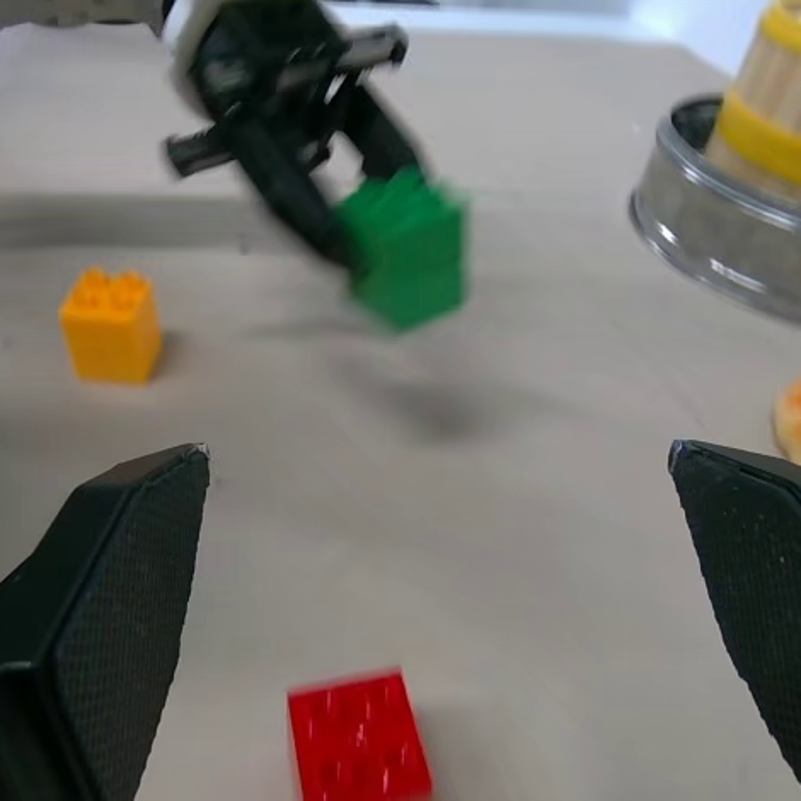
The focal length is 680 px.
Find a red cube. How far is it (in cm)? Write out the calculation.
Position in the image: (357, 740)
Endpoints: (292, 751), (418, 733)
Size in pixels = √((418 − 292)² + (751 − 733)²) = 127 px
True size ≈ 3.1 cm
Depth = focal length × true size ÷ size in pixels = 680 × 3.1 ÷ 127 = 16.6 cm
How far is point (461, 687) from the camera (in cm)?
20.2
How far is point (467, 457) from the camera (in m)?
0.27
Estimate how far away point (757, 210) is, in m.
0.37
